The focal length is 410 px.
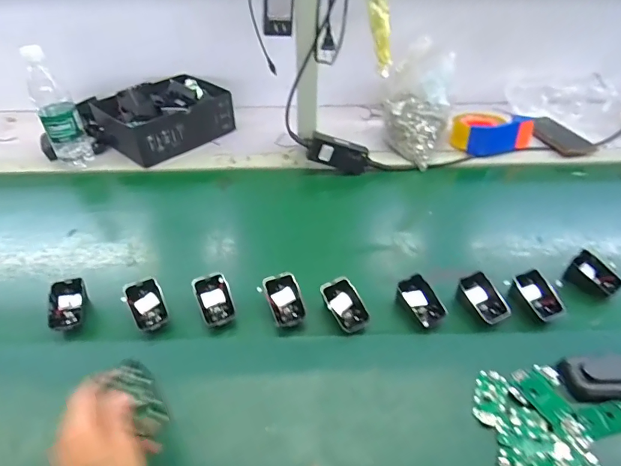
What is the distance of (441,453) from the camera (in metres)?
0.46

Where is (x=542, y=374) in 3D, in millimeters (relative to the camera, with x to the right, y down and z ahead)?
(274, 167, 499)

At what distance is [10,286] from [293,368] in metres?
0.45

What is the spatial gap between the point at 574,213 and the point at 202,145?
786 millimetres

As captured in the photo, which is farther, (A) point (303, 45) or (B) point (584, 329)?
(A) point (303, 45)

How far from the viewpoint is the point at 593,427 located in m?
0.46

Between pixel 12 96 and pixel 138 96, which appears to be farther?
pixel 12 96

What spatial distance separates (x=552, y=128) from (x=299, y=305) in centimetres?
78.7

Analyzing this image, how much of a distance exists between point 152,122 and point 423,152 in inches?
21.20

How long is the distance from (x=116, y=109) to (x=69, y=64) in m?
0.32

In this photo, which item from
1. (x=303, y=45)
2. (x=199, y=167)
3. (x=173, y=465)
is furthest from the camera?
(x=199, y=167)

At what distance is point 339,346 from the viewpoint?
0.52 meters

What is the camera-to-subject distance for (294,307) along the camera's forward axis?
563mm

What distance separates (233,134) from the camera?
93.2 centimetres

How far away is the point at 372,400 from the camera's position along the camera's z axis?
49.2 cm

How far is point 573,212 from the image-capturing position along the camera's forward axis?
2.809ft

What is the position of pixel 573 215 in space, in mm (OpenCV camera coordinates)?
(533, -36, 856)

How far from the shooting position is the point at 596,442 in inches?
17.20

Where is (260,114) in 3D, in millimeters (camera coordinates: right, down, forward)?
(-122, -286, 996)

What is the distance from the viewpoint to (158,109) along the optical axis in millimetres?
875

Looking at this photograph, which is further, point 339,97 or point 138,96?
point 339,97

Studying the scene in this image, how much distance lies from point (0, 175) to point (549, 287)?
1009mm

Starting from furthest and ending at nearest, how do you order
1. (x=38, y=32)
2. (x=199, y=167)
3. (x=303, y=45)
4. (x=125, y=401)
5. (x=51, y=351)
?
(x=38, y=32)
(x=199, y=167)
(x=303, y=45)
(x=51, y=351)
(x=125, y=401)
